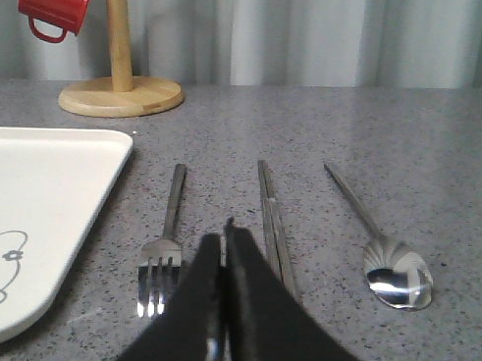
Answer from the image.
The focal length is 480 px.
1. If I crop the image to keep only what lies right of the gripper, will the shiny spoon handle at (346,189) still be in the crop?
Yes
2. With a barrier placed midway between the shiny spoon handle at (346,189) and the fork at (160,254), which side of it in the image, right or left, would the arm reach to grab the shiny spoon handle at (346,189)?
Right
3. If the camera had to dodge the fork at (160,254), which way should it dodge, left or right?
Right
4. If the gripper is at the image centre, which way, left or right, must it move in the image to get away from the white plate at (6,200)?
Right
